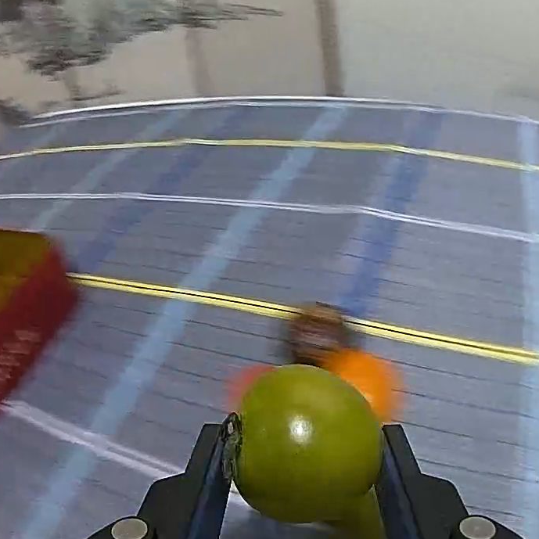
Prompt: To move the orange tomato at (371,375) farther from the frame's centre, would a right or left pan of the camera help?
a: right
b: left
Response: b

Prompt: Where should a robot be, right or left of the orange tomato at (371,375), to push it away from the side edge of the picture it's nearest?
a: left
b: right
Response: b

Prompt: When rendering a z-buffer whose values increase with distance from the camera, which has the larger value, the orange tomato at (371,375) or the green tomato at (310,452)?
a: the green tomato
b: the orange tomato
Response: b

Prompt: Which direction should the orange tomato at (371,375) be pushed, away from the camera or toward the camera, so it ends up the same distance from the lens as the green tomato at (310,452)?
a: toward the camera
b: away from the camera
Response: a

